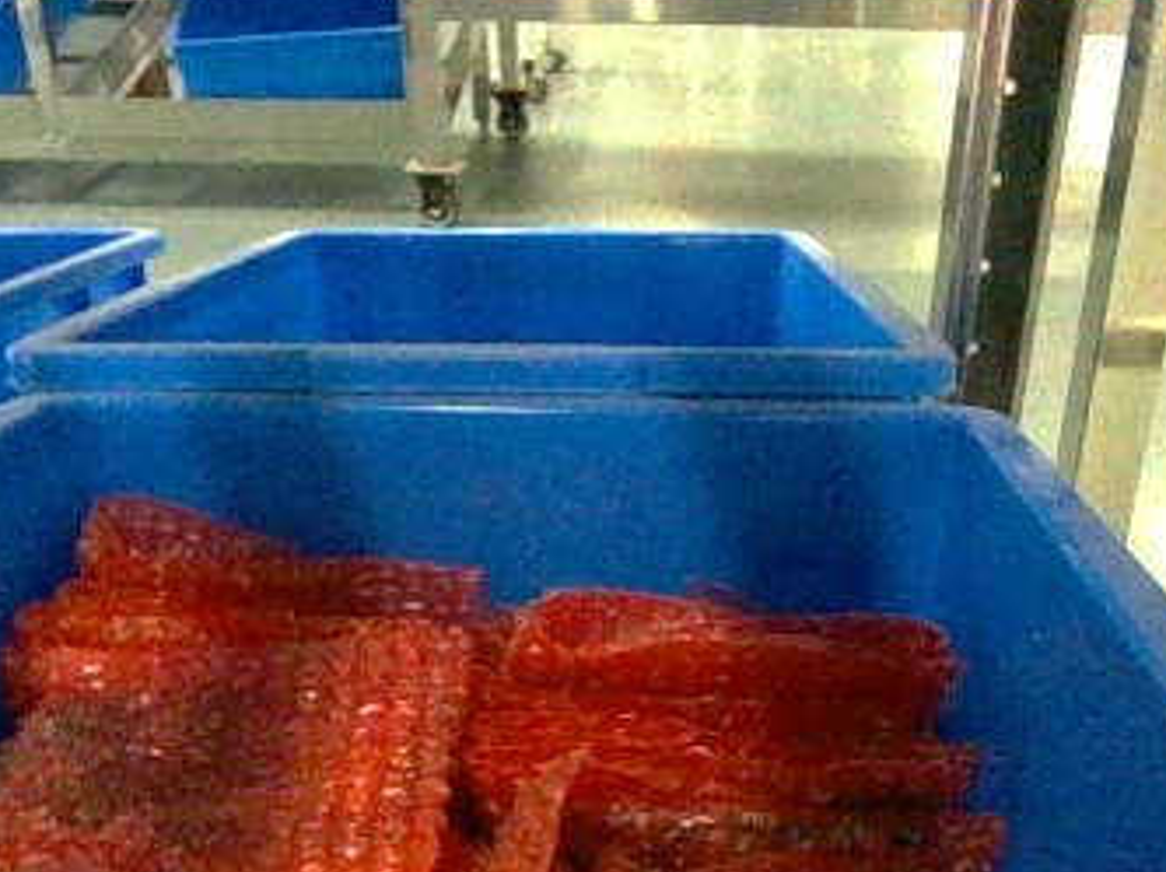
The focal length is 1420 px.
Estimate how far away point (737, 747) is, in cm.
40.9
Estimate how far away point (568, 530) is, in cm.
51.1
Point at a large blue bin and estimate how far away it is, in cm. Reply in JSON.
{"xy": [709, 313], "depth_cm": 95.0}
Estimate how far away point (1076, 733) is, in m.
0.333
